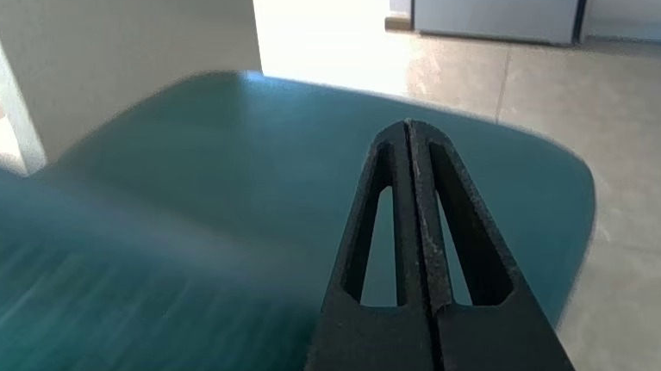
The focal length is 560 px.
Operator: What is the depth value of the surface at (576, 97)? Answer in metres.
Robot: 1.70 metres
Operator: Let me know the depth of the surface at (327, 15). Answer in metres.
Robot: 2.36 metres
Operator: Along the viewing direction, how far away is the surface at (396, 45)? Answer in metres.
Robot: 2.07 metres
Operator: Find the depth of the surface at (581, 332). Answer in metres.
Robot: 1.00 metres
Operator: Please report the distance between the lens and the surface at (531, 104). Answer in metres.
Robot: 1.68 metres
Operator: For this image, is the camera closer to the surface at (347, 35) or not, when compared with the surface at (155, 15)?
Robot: no
